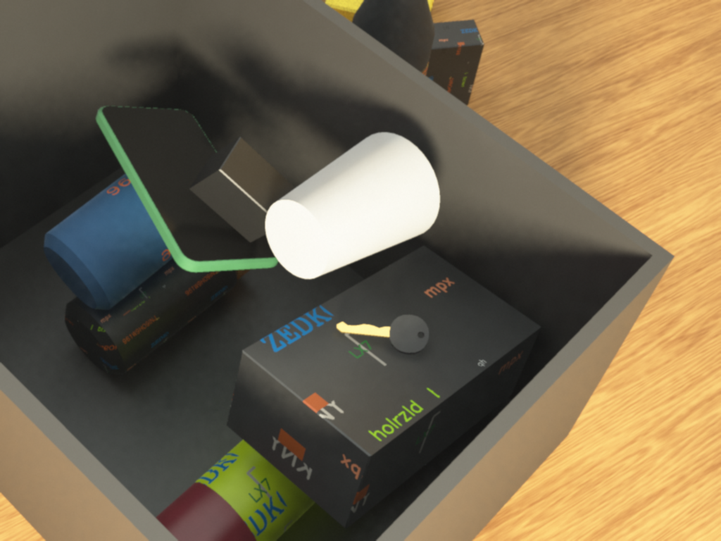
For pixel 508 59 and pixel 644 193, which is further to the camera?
pixel 508 59

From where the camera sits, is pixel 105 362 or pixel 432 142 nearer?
pixel 432 142

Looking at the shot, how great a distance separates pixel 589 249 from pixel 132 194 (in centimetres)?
28.4

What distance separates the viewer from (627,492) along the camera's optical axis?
2.435 ft

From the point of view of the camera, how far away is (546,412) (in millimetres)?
579

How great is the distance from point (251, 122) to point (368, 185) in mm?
223

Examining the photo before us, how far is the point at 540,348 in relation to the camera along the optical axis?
0.706 m

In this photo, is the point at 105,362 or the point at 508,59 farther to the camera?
the point at 508,59

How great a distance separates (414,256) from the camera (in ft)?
2.314

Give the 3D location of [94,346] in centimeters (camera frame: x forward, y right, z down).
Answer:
(71.8, -17.6, 5.0)

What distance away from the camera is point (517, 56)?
972mm

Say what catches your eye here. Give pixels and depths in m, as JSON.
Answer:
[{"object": "phone", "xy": [165, 184], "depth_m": 0.646}, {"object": "key", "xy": [396, 333], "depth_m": 0.630}]

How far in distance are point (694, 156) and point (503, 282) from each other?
32.2 centimetres

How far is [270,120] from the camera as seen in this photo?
0.775m

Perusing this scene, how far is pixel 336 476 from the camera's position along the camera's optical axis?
0.587 meters

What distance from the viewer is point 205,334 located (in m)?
0.774

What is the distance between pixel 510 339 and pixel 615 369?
16.9cm

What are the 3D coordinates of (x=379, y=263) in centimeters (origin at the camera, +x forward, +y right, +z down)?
(78.6, 1.4, -0.5)
